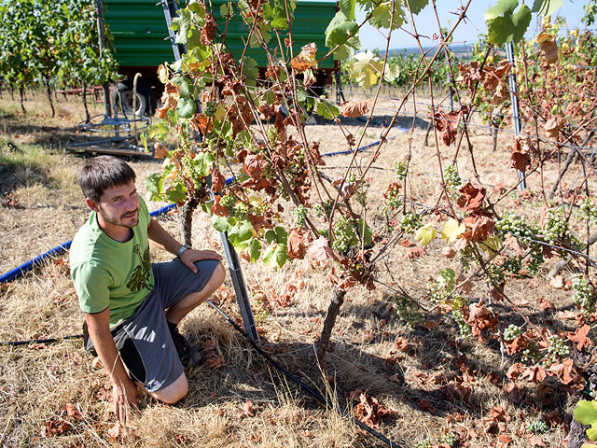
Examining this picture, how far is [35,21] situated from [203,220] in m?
6.06

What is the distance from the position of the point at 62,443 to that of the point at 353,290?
197 centimetres

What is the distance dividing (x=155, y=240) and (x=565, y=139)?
2.19m

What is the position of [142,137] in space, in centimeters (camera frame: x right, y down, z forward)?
(-104, -58, 281)

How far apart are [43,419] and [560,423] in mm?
2595

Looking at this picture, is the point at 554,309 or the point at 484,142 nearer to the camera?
the point at 554,309

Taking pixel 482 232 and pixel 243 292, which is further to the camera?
pixel 243 292

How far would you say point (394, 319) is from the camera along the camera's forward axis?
2.88m

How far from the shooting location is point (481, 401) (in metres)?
2.31

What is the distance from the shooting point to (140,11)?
9008mm

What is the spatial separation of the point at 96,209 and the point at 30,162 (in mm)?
3792

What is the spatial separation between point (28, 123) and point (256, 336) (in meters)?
7.41

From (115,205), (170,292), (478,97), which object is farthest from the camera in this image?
(478,97)

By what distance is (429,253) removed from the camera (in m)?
3.65

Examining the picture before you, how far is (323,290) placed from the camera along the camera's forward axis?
310 centimetres

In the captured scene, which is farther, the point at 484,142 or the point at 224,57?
the point at 484,142

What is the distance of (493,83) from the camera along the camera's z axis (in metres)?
1.61

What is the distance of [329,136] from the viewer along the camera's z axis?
8156 millimetres

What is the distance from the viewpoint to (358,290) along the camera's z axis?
3.11 metres

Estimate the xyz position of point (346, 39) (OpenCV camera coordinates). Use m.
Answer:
(0.19, -0.71, 1.62)

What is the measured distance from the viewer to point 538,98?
5469 millimetres

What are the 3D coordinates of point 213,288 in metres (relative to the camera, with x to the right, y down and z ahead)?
(-0.50, 0.38, 2.45)

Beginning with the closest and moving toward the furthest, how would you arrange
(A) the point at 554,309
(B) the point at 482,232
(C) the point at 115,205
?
(B) the point at 482,232 → (C) the point at 115,205 → (A) the point at 554,309
